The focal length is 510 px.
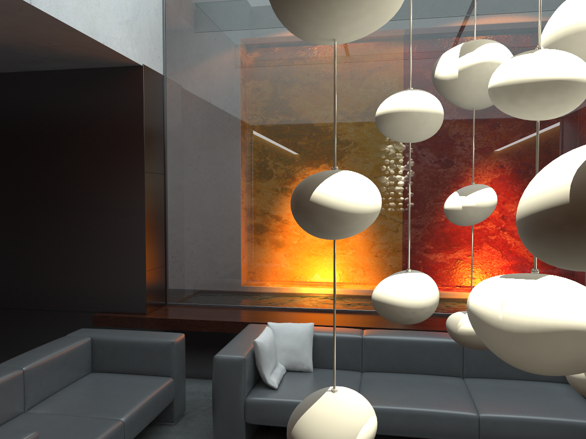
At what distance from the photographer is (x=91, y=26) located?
4009mm

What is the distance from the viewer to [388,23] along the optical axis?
488cm

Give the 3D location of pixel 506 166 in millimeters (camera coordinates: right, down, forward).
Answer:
(1991, -494, 4739)

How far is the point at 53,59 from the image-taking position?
4634mm

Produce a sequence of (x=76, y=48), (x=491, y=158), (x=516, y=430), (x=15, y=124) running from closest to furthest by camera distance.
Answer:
1. (x=516, y=430)
2. (x=76, y=48)
3. (x=491, y=158)
4. (x=15, y=124)

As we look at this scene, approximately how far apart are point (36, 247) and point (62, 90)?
158cm

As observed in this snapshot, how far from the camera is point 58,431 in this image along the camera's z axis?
2915 millimetres

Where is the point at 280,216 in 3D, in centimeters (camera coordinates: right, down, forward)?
(-13, -3, 514)

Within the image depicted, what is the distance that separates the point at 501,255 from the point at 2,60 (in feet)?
16.3

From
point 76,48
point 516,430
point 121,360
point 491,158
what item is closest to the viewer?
point 516,430

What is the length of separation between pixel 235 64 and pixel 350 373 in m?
3.20

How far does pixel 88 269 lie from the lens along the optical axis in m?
5.02

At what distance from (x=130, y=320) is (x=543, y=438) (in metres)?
3.57

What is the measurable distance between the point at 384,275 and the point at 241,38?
2783 mm

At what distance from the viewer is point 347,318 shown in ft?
15.7

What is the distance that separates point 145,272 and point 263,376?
1.91 m

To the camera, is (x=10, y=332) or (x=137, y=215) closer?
(x=137, y=215)

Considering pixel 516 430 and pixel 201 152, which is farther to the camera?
pixel 201 152

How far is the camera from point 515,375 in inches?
148

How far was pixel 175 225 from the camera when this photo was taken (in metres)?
5.34

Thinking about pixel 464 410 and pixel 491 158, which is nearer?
pixel 464 410

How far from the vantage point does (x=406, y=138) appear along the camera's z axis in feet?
1.90

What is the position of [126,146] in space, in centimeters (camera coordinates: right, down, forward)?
(-160, -70, 489)
